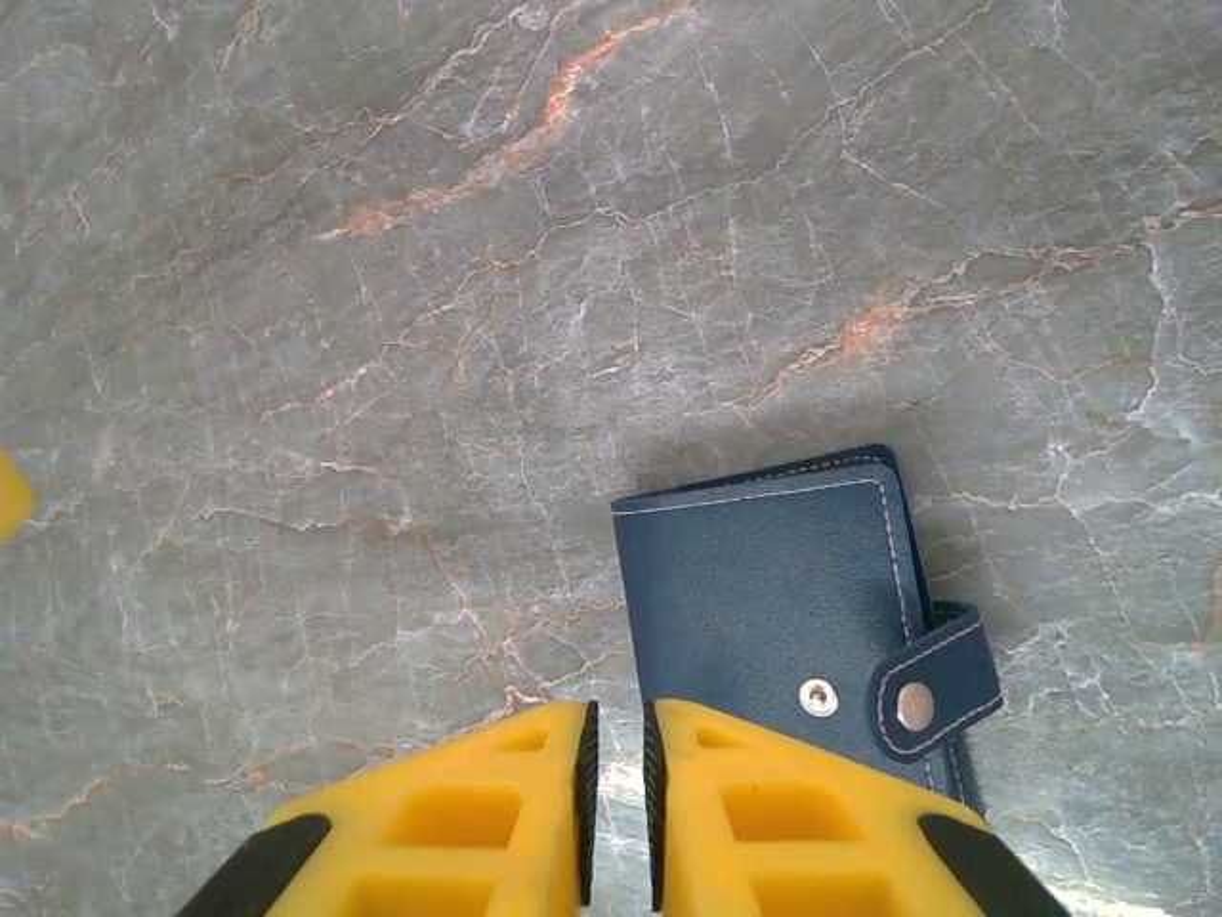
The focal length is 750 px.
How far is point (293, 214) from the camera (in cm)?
26.2
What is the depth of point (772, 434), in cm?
19.9
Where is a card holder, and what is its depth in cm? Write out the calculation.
Position in the image: (783, 612)
Edge pixels: (642, 687), (978, 616)
Size in pixels = sqrt((978 - 642)**2 + (687 - 616)**2) = 343 px
True size ~ 8.2 cm
Distance = focal length * true size / size in pixels = 750 * 8.2 / 343 = 17.9 cm
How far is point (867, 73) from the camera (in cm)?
18.6
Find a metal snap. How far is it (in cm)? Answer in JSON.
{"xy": [913, 705], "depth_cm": 14.8}
